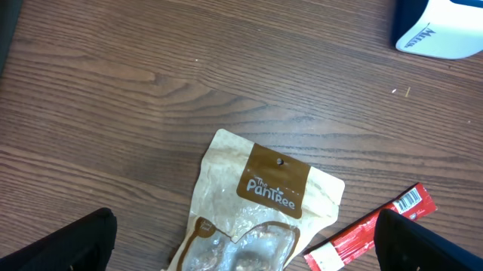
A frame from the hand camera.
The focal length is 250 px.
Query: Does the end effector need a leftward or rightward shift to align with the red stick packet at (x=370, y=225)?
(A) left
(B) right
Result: B
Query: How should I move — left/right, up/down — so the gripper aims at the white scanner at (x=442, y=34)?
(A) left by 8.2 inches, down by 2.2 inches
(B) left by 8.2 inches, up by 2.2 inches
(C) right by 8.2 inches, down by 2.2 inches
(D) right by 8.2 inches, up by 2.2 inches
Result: D
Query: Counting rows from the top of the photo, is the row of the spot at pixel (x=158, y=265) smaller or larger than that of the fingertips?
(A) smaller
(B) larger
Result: B
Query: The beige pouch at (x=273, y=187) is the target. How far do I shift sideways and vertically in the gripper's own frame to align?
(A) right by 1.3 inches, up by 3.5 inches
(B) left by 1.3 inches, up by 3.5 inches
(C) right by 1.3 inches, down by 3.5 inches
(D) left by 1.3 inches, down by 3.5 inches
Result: C
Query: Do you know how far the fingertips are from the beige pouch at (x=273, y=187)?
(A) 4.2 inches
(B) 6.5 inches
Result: B
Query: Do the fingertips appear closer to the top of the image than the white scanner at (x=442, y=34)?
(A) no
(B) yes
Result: A
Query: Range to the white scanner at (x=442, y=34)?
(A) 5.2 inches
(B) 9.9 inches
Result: B
